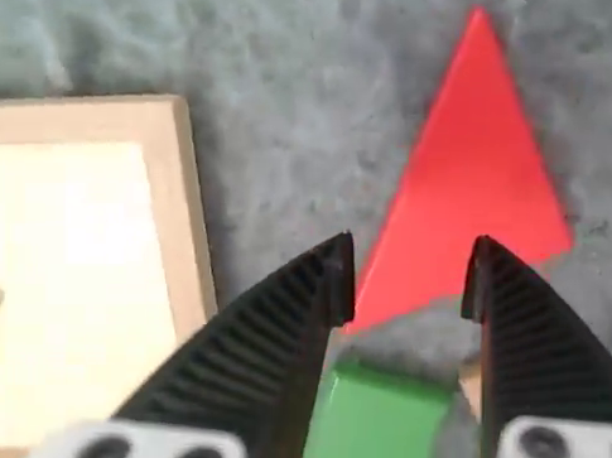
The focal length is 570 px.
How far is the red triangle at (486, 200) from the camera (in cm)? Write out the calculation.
True span ≈ 4.8 cm
Edge pixels: (406, 167), (570, 235)
Span in the image = sqrt((570 - 406)^2 + (235 - 167)^2) = 178 px
Depth = focal length * true span / span in the image = 570 * 4.8 / 178 = 15.4 cm
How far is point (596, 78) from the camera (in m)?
0.144
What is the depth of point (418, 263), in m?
0.161
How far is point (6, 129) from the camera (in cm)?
14.5
